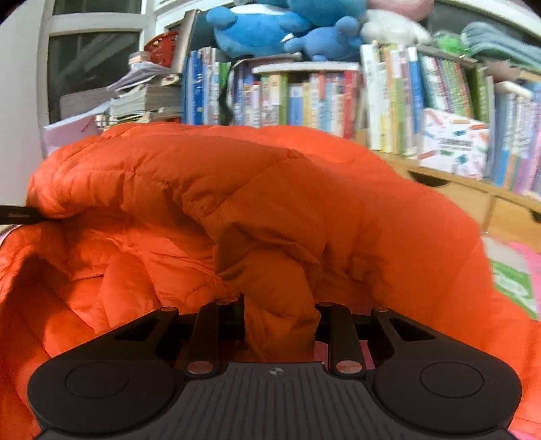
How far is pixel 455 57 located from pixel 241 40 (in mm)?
399

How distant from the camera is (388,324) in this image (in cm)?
7.6

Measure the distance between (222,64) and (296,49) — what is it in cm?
14.7

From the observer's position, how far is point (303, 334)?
84mm

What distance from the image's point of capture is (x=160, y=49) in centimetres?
43.2

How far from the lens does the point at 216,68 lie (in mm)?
418

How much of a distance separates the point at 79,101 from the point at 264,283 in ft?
2.728

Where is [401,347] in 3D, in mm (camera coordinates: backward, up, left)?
(-60, -33, -36)

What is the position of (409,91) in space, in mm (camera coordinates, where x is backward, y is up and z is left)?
(-349, 246, -233)

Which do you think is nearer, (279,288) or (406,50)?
(279,288)

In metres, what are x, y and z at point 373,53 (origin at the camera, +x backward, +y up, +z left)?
(-0.346, 0.318, -0.175)

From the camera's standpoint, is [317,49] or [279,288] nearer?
[279,288]

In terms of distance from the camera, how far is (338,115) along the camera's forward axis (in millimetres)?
397

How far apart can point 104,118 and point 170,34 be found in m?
0.295

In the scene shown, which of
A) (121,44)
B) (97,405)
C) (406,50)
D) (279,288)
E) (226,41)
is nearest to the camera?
(97,405)

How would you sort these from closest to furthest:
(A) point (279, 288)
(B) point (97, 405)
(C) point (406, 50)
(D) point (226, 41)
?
(B) point (97, 405) < (A) point (279, 288) < (C) point (406, 50) < (D) point (226, 41)

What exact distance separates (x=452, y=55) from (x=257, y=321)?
506 mm

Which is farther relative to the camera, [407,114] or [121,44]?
[121,44]

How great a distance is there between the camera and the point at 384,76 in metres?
0.357

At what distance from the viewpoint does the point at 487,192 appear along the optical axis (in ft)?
0.968

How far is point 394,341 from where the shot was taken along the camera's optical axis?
0.211 ft

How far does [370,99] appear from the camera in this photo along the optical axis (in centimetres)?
38.9

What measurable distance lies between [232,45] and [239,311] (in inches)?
19.80
